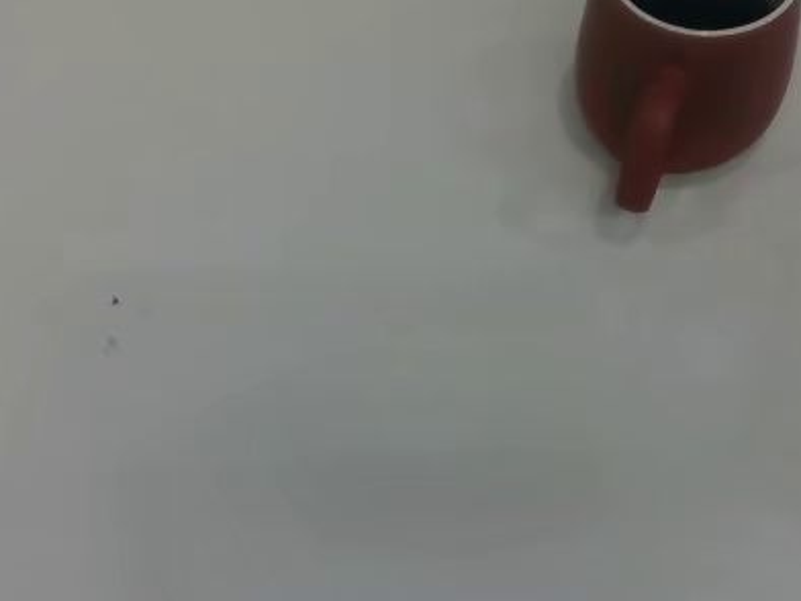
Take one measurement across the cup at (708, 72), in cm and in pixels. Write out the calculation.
Real span ≈ 9.4 cm
Endpoints: (575, 72), (791, 72)
Apparent span = 791 − 575 = 216 px
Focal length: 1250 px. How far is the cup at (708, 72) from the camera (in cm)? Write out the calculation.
Distance from the camera = focal length × real span ÷ apparent span = 1250 × 9.4 ÷ 216 = 54.4 cm
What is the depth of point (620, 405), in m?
0.527
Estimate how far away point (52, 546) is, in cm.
50.4
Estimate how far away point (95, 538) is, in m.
0.505
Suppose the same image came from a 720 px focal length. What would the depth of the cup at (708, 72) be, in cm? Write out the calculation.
Distance from the camera = focal length × real span ÷ apparent span = 720 × 9.4 ÷ 216 = 31.3 cm
